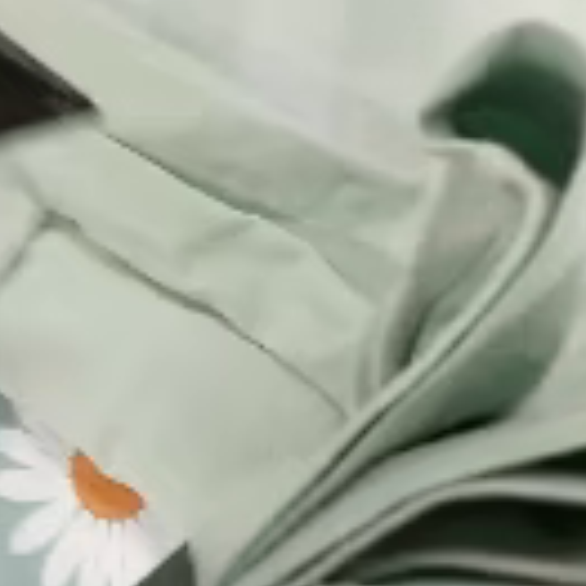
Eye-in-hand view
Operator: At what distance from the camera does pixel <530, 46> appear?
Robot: 14.9 inches
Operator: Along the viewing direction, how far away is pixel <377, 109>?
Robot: 15.6 inches
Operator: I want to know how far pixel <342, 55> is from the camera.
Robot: 15.7 inches
